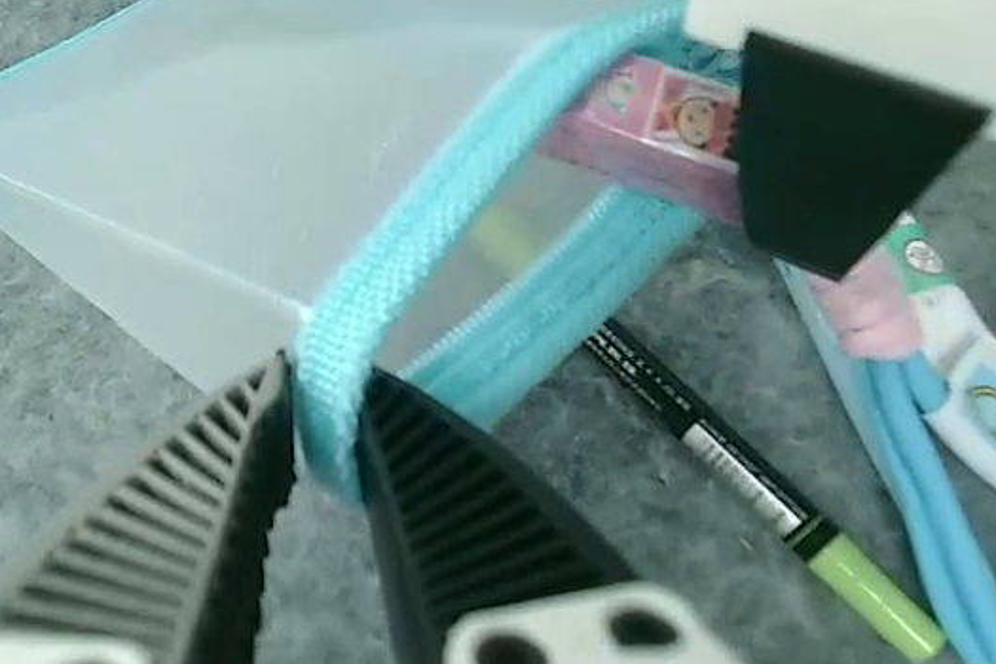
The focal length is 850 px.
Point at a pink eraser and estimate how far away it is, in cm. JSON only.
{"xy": [649, 126], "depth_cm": 13.4}
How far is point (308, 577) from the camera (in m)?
0.195
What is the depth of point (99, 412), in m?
0.221
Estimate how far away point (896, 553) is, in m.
0.184
